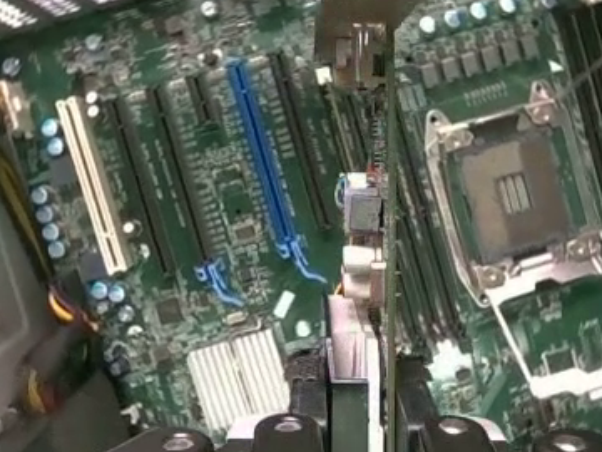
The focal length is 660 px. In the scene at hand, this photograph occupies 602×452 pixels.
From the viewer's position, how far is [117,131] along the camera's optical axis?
12.34 inches

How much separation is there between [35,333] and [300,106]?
0.162 m

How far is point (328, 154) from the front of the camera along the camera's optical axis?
0.324 metres

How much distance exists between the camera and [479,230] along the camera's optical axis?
0.328m

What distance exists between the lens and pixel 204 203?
32.6cm

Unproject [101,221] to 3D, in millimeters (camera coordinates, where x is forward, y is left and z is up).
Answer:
(314, 94, 2)

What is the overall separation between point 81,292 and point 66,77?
10.4 cm

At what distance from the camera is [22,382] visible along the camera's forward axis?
0.267 metres

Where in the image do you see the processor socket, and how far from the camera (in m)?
(514,183), 0.328 m

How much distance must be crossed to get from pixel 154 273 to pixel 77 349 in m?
0.059

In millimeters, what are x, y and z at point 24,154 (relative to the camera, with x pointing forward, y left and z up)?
(323, 135, 35)

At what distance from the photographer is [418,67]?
321 mm

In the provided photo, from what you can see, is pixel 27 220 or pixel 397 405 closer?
pixel 397 405

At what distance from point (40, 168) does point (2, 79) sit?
0.154 ft

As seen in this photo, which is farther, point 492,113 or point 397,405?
point 492,113

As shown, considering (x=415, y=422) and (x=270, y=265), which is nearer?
(x=415, y=422)

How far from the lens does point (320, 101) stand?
32.2 cm

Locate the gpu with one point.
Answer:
[355, 228]

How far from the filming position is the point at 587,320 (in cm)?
33.6
